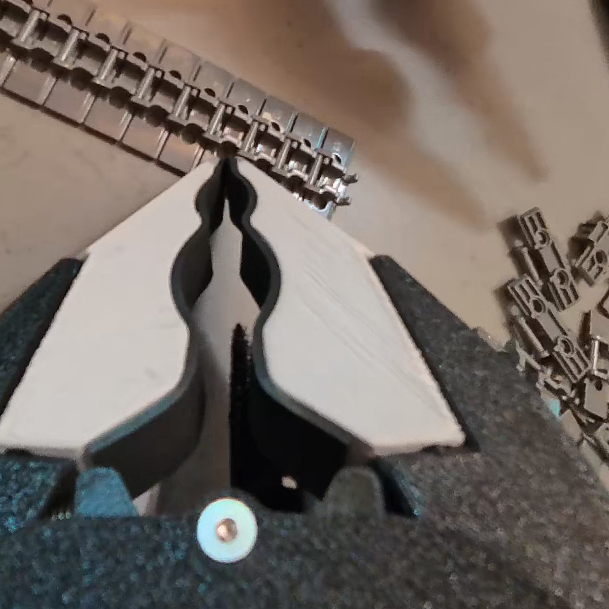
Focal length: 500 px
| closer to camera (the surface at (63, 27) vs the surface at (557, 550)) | surface at (557, 550) |
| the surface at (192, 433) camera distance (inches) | 3.1 |
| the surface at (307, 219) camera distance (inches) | 4.1 |
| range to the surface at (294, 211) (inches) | 4.2 |
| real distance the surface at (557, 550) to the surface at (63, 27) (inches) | 6.1 |
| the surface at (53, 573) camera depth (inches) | 2.0 |
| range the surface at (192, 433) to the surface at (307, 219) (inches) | 1.9 |
